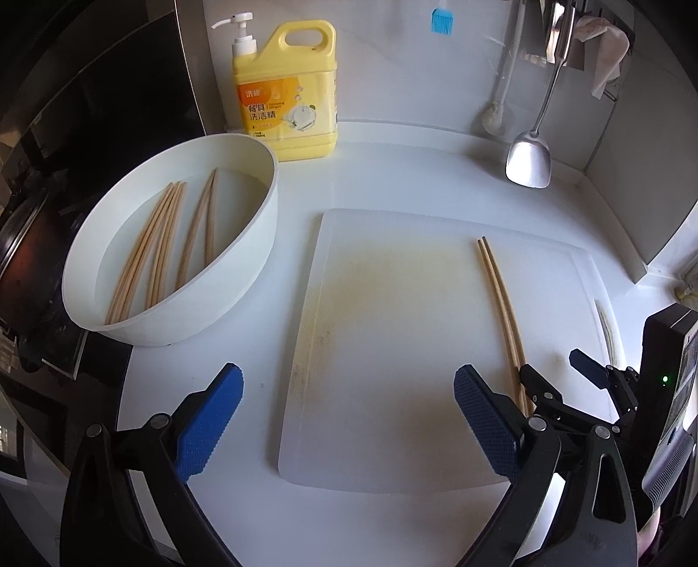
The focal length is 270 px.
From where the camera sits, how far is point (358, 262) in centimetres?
25.7

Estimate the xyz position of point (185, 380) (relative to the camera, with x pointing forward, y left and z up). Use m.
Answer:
(0.203, 0.150, -0.081)

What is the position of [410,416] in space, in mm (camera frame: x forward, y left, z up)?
(183, -46, -94)

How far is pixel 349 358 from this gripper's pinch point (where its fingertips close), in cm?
7.9

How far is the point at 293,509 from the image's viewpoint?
149 millimetres

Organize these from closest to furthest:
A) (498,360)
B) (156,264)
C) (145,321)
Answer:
(145,321), (498,360), (156,264)

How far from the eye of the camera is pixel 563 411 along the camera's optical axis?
12.1cm

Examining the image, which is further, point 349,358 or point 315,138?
point 315,138

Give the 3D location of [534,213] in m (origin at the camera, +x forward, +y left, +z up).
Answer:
(0.328, -0.286, 0.120)

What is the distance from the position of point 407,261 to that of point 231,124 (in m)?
0.40

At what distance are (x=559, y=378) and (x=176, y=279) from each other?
0.39m

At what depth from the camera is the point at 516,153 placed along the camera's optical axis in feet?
1.07

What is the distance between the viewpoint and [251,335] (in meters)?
0.23

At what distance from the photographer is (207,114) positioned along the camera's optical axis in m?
0.31

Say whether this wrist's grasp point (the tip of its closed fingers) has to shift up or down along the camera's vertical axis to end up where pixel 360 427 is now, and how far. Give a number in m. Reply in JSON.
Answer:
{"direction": "down", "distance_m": 0.065}

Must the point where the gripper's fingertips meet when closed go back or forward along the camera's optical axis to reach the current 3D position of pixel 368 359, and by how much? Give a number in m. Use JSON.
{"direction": "forward", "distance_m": 0.077}

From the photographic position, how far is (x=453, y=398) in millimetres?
188

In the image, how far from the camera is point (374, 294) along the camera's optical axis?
0.24 m

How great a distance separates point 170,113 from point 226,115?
113 mm

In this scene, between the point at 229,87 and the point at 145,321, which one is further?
the point at 229,87

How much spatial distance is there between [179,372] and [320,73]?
376 millimetres

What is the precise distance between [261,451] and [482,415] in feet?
0.56

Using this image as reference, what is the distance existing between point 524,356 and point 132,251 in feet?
1.46

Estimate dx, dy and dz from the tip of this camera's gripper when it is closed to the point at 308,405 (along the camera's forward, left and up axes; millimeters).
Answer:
(57, 31, -51)

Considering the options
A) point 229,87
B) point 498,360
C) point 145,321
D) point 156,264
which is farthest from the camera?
point 229,87

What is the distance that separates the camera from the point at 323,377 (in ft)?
0.65

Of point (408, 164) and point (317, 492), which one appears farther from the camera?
point (408, 164)
